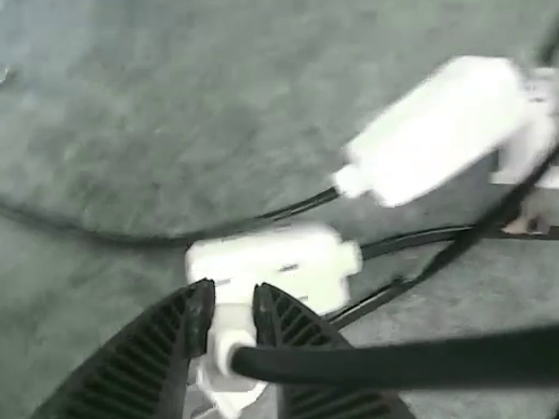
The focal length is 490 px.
Operator: Give a pixel on a white outlet socket, and its distance along the optical axis in cm.
Robot: <274, 261>, 15.5cm
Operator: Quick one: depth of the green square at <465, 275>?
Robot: I can't find the green square in this picture.
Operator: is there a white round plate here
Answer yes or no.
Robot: no
